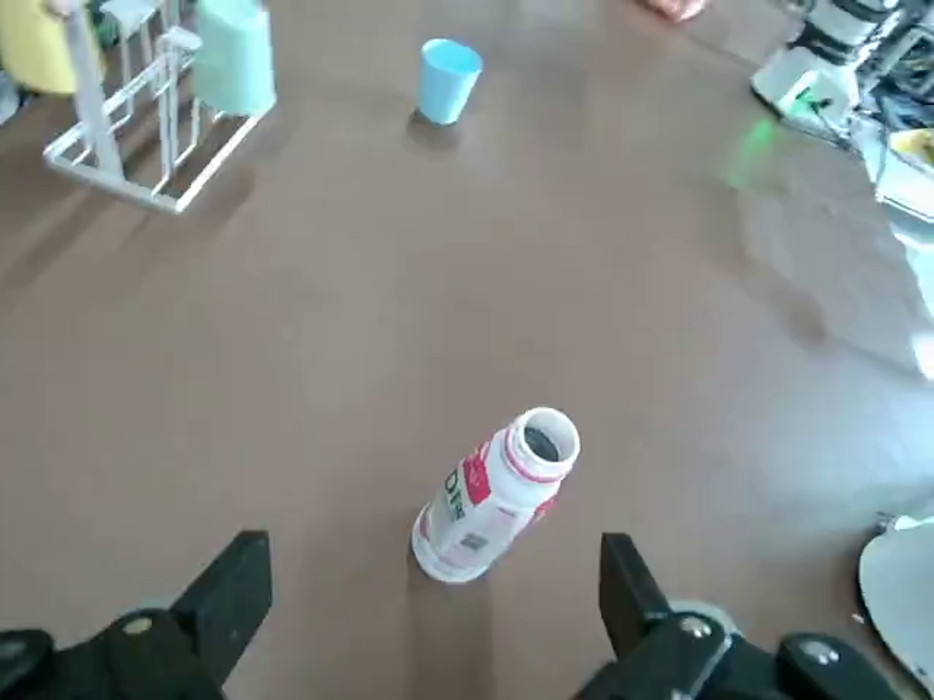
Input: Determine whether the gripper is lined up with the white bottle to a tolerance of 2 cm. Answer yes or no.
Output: No
